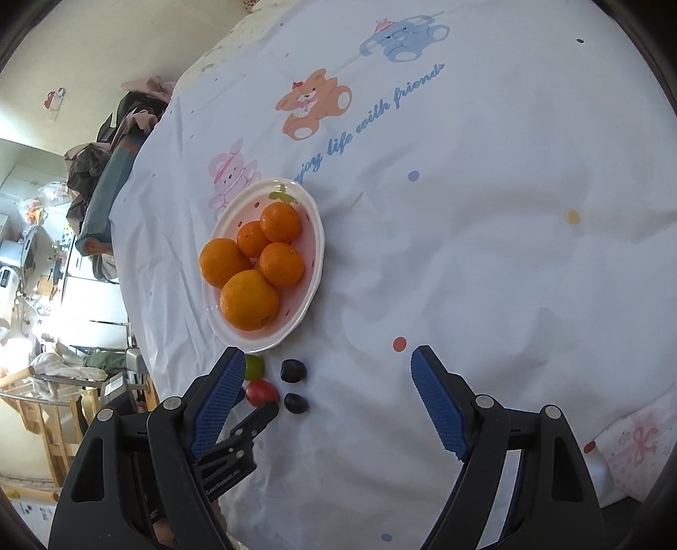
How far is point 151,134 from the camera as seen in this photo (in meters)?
0.603

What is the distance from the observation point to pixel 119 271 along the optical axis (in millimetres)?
453

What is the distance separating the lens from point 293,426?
228 millimetres

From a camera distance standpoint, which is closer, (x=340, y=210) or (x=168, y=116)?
(x=340, y=210)

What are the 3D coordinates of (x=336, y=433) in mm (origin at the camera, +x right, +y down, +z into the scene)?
(7, 132, 199)

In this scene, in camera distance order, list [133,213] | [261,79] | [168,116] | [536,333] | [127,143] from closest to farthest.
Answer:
[536,333] < [261,79] < [133,213] < [168,116] < [127,143]

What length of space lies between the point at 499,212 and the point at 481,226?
0.018 meters

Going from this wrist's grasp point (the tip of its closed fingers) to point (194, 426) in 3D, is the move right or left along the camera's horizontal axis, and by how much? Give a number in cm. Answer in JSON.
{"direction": "left", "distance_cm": 4.3}

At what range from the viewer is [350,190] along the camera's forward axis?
0.235 meters

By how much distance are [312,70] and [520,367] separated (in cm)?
44.0

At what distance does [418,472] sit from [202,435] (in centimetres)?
15.9

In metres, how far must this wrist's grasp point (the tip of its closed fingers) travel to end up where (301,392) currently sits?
0.127

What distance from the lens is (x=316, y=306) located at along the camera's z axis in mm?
238

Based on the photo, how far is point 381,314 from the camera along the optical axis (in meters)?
0.199

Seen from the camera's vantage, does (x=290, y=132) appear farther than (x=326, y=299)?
Yes

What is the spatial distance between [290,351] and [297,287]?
0.213ft

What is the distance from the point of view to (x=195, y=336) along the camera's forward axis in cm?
33.3

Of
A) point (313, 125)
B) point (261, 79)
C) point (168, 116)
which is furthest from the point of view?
point (168, 116)

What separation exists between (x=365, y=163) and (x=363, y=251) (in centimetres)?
8.9

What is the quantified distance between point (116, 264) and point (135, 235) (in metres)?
0.081

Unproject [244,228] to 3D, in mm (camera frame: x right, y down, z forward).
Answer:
(-93, -59, 273)

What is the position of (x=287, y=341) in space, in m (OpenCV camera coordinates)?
(-0.041, 0.060, 0.253)

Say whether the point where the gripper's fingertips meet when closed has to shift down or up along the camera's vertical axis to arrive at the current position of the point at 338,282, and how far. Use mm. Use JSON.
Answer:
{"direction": "up", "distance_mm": 36}

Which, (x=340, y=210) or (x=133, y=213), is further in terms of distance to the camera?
(x=133, y=213)

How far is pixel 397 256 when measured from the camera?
0.200 m

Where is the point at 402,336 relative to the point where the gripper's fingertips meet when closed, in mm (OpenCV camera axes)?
(52, 4, 53)

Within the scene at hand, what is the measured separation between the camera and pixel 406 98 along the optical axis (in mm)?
210
